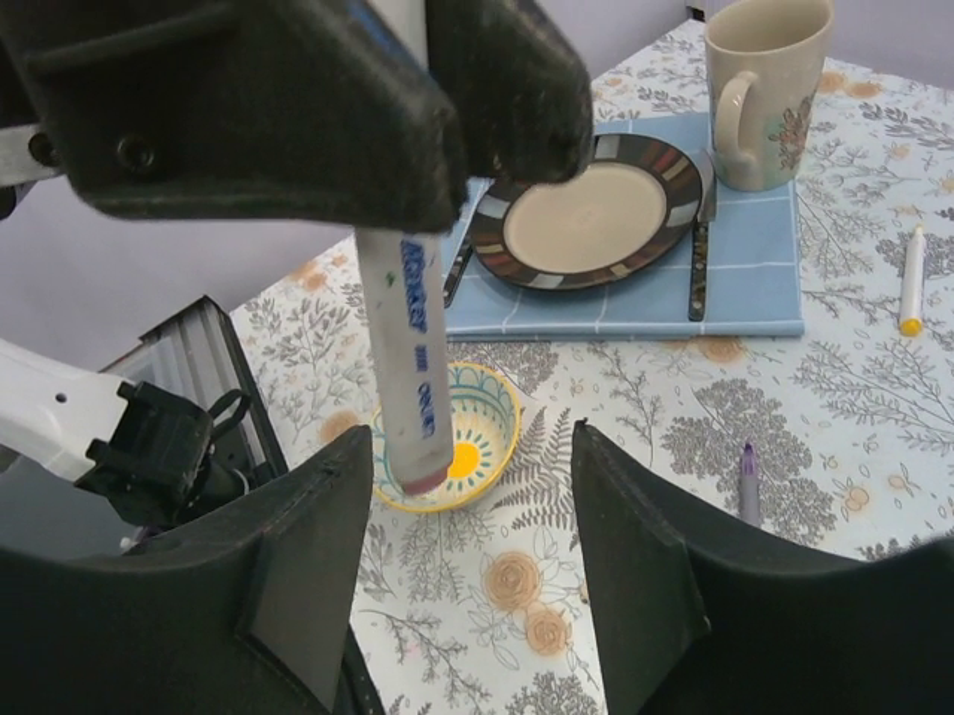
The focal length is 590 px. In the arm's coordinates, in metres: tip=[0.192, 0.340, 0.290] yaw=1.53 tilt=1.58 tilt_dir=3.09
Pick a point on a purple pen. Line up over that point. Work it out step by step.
Purple pen: at (750, 507)
Going straight down, the gripper lands at: (472, 439)
Offset right in the picture ≈ 0.099 m
Offset up in the picture ≈ 0.090 m (measured parallel to the ground, though from here the point appears below the landing spot)
Picture right, in the arm's axes = (cos(yaw), sin(yaw)) = (cos(1.53), sin(1.53)) = (0.041, 0.999)
Picture up, in the arm's axes = (-sin(yaw), cos(yaw)) = (-0.999, 0.041)
Move = offset right × picture right + offset up × picture up = 0.099 × (0.041, 0.999) + 0.090 × (-0.999, 0.041) = (-0.086, 0.103) m
Target = tip + move = (0.192, 0.340) + (-0.086, 0.103) = (0.106, 0.443) m
Distance to move = √((-0.086)² + 0.103²) = 0.134 m
Lined up to begin with (within 0.02 m)? 0.134 ≥ 0.02, so no
